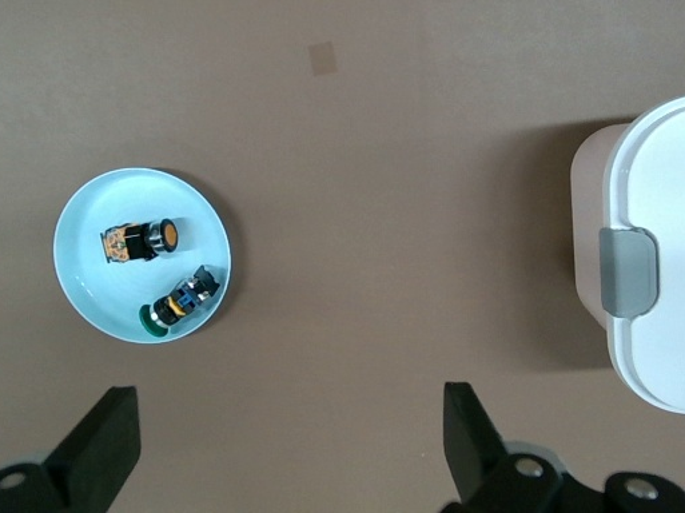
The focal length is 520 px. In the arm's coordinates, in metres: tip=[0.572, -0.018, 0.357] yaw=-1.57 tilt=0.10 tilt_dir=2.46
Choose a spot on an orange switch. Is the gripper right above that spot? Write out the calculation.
Orange switch: pixel (144, 239)
Spot straight below the gripper: (339, 200)
Error right in the image ≈ -0.191 m
Error up in the image ≈ -0.032 m
Image right, in the arm's axes = (cos(yaw), sin(yaw)) = (cos(-1.57), sin(-1.57)) = (0.001, -1.000)
Image up, in the arm's axes = (-sin(yaw), cos(yaw)) = (1.000, 0.001)
Move = error right · image right + error up · image up = -0.191 · (0.001, -1.000) + (-0.032) · (1.000, 0.001) = (-0.032, 0.191) m
New position = tip + move = (0.572, -0.018) + (-0.032, 0.191) = (0.540, 0.173) m
Distance to move = √((-0.032)² + 0.191²) = 0.194 m
Lined up (within 0.02 m)? 0.194 ≥ 0.02, so no
